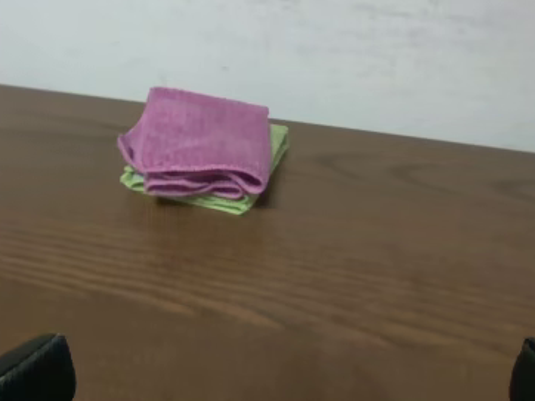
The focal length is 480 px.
Question: distance from camera to the purple cloth at (198, 145)? Tell me briefly.
Answer: Somewhere near 42.3cm.

Question: Width of the purple cloth at (198, 145) please. Tell me briefly.
Answer: roughly 15.1cm

